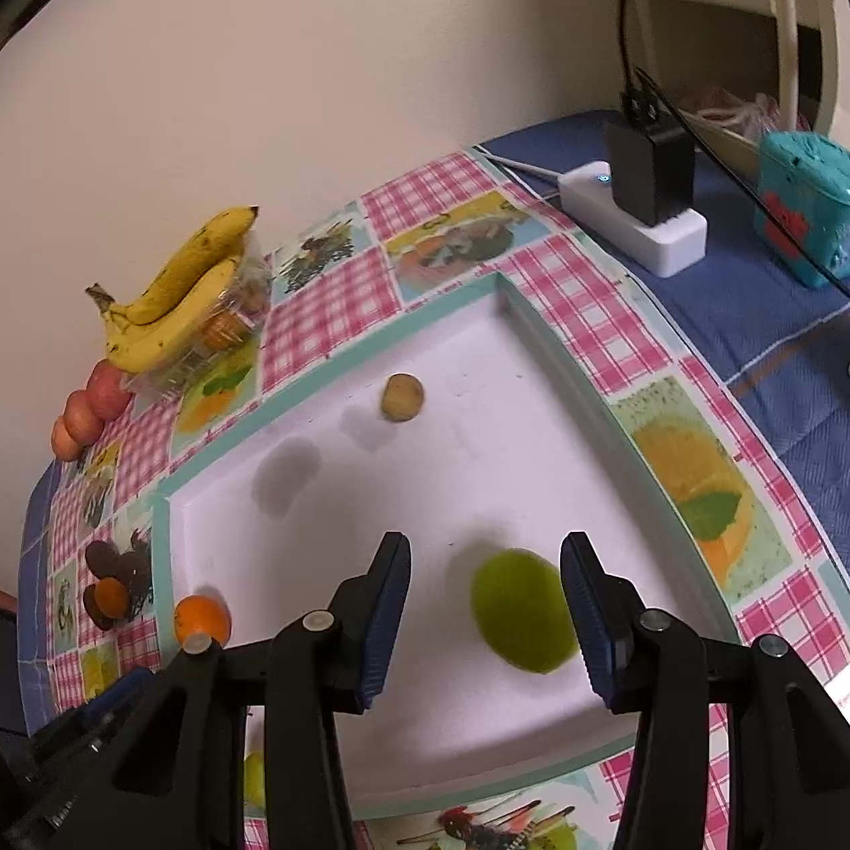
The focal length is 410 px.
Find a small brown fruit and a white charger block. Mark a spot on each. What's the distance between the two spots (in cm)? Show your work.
Small brown fruit: pixel (402, 398), depth ≈ 21.1 cm
White charger block: pixel (673, 241), depth ≈ 21.2 cm
Offset across the image ≈ 18.5 cm
Depth offset = 21.2 - 21.1 = 0.1 cm
Straight-line distance = √(offset across the image² + depth offset²) = √(18.5² + 0.1²) = 18.5 cm
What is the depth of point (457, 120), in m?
0.36
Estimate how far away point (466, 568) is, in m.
0.18
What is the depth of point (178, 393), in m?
0.34
